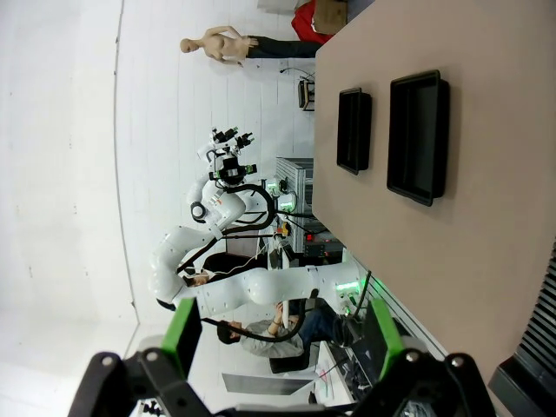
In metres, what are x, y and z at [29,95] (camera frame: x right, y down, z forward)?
(-3.255, -1.571, 2.884)

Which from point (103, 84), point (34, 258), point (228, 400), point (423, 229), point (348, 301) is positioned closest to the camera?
point (423, 229)

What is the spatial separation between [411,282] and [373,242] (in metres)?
0.161

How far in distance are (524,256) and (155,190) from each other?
3722 mm

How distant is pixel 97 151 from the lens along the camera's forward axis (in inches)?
128.83

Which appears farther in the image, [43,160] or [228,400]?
[43,160]

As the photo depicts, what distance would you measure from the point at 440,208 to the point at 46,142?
427.2cm

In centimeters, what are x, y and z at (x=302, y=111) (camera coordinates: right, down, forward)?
(29.8, -126.7, 361.0)

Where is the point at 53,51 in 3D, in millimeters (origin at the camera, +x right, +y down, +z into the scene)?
(-2888, -2114, 2817)

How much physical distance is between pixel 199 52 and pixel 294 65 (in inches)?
45.72

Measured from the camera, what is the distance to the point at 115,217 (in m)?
3.507

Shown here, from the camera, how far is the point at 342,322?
44.80 inches

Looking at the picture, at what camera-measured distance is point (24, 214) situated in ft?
10.622

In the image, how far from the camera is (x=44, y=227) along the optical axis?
131.55 inches

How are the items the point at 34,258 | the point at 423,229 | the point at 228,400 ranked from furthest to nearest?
1. the point at 34,258
2. the point at 228,400
3. the point at 423,229

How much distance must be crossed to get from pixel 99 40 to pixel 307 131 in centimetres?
289.7

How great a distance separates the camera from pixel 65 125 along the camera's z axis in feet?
10.184

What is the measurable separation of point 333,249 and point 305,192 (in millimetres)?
545

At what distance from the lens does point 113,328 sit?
366.1 cm

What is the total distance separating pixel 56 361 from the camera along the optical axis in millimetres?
2785

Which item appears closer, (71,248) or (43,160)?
(43,160)

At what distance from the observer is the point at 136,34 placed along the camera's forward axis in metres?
3.014

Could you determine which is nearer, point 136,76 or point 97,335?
point 136,76
